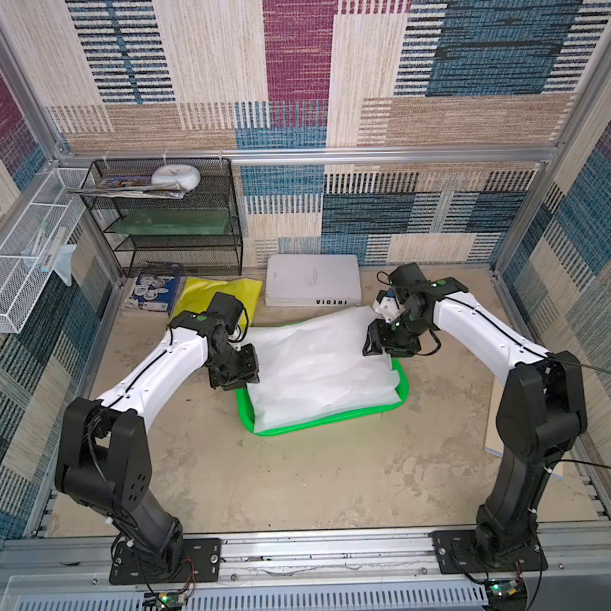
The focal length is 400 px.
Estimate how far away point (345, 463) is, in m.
0.87
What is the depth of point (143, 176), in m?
0.96
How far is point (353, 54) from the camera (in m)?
0.80
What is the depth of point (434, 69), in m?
0.83
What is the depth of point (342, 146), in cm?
95.9
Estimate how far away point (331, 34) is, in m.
0.77
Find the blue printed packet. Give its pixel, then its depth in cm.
(155, 293), 113.9 cm
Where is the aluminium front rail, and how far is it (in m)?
(341, 571), 0.739 m
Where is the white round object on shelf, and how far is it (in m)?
(187, 177), 0.901 m
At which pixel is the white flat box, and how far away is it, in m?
(294, 280), 1.154 m
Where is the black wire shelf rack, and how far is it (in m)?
(173, 216), 1.087 m
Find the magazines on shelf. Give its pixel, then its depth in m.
(132, 185), 0.944 m
